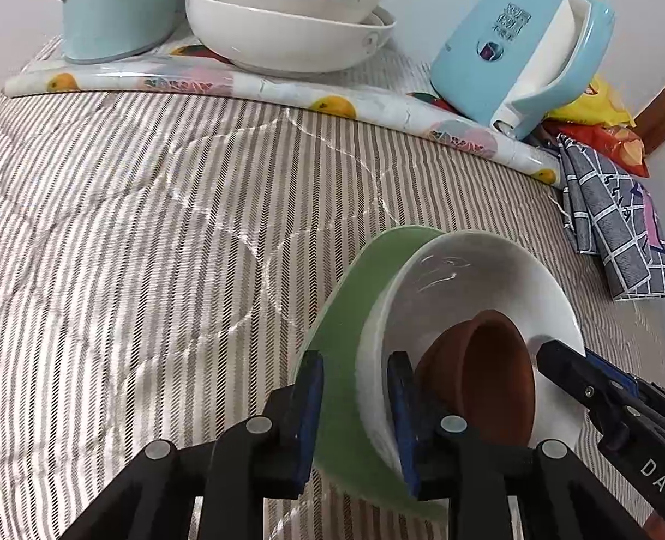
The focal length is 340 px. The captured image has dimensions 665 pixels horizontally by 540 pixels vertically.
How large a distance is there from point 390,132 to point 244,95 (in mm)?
130

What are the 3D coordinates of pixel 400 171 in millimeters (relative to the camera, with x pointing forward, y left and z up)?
(256, -53, 79)

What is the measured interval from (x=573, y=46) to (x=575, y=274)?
0.744 feet

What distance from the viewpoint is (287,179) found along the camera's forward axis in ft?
0.724

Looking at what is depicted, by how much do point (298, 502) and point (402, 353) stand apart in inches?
3.95

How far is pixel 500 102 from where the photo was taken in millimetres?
281

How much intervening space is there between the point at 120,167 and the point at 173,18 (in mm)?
202

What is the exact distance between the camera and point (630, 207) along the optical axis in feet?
1.018

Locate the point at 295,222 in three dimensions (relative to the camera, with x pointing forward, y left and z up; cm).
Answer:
(20.7, 2.3, 3.0)

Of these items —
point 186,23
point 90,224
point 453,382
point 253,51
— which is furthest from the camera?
point 186,23

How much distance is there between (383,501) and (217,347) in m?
0.108

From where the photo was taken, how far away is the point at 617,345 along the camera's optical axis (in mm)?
264

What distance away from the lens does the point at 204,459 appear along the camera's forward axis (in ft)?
0.228

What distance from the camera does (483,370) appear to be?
5.06 inches

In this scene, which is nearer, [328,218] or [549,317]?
[549,317]

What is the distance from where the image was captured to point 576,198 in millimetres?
289

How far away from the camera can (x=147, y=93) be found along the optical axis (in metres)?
0.220

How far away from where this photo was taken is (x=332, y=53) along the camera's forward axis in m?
0.217

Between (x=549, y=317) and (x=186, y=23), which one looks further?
(x=186, y=23)

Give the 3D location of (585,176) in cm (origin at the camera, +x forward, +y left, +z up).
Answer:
(27.5, -26.9, 10.4)

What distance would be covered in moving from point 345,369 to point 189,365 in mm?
81

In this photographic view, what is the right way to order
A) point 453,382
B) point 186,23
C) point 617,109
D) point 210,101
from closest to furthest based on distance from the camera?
1. point 453,382
2. point 210,101
3. point 186,23
4. point 617,109

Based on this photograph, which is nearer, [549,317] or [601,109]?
[549,317]
